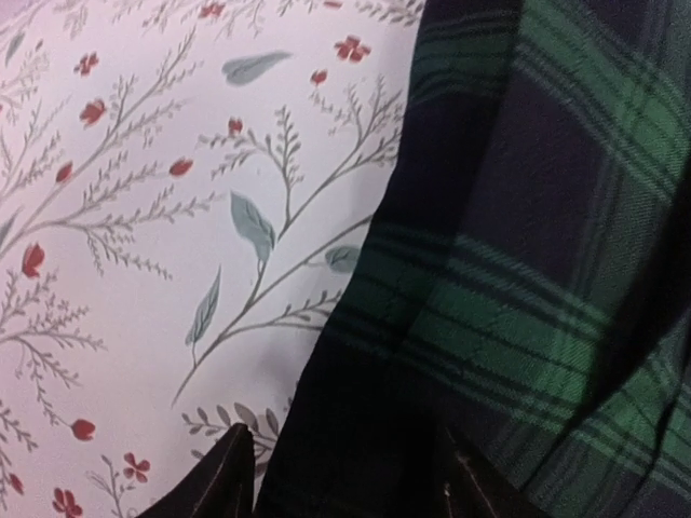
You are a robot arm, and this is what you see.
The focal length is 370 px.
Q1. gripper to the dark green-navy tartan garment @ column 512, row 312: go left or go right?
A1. right

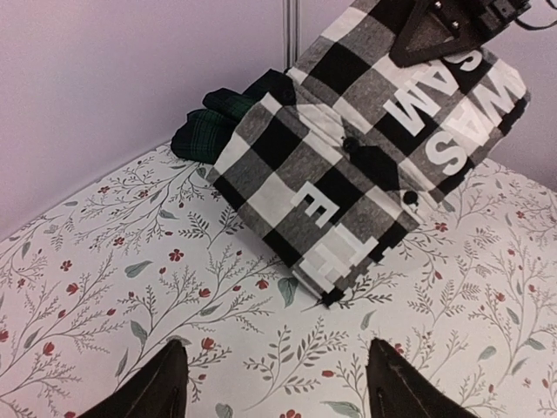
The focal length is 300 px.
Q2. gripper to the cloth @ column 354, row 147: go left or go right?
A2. right

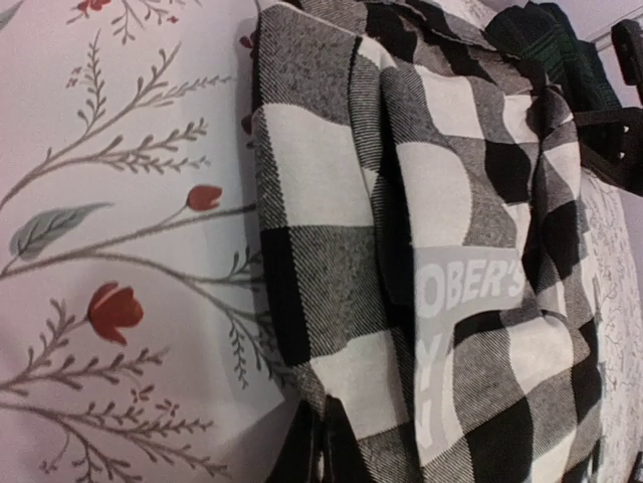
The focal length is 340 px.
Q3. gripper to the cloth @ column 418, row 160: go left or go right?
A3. right

